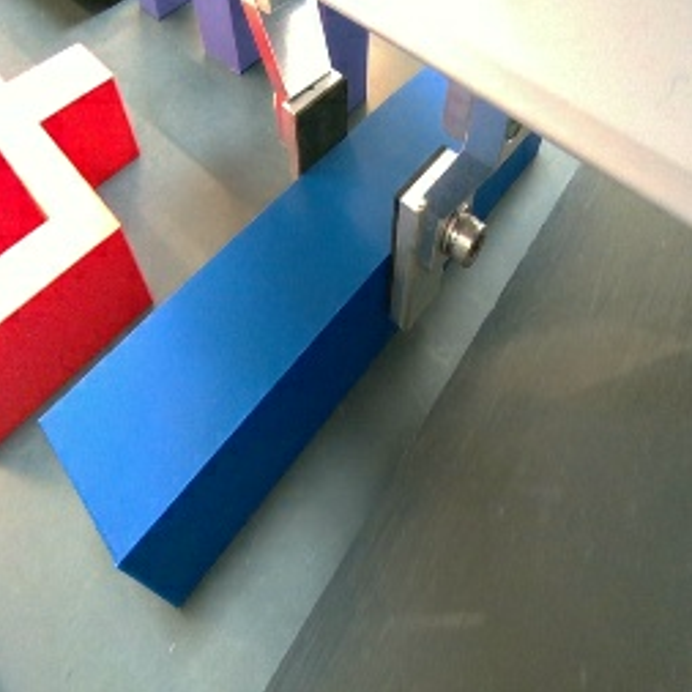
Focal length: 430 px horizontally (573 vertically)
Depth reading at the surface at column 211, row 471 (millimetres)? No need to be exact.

99 mm.

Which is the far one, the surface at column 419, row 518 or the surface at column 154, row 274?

The surface at column 154, row 274.

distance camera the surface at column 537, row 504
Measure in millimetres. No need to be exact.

84 mm.

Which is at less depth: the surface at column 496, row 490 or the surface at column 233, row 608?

The surface at column 496, row 490.

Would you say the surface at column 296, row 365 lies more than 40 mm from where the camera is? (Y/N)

Y.

